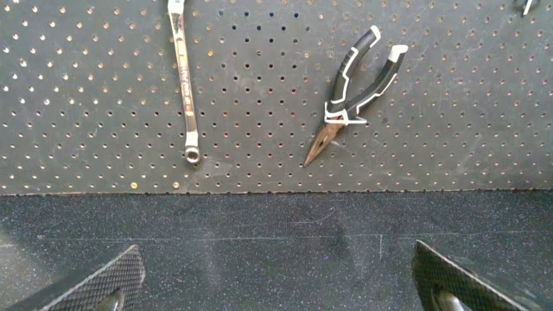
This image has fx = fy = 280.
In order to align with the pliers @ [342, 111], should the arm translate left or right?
Easy: right.
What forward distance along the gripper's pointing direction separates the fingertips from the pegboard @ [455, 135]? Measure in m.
About 0.264 m.
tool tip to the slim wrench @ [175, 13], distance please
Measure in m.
About 0.260 m from the slim wrench @ [175, 13].
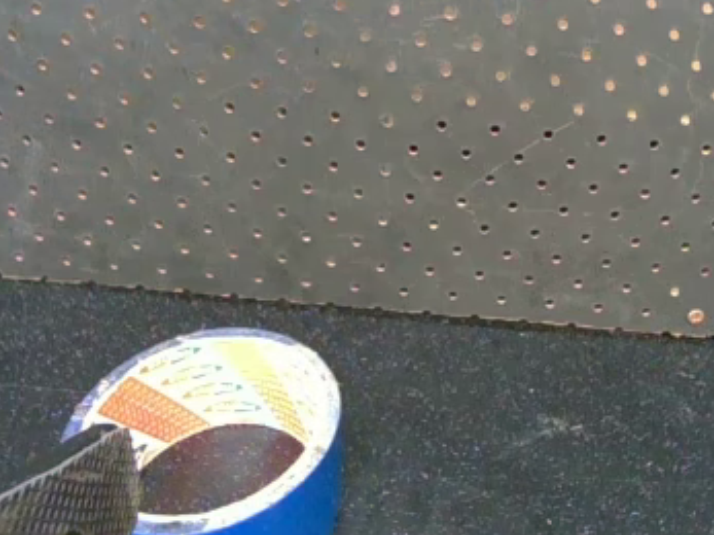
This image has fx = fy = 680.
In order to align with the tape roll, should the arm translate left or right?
Easy: left.
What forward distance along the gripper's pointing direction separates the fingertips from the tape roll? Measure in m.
About 0.135 m.
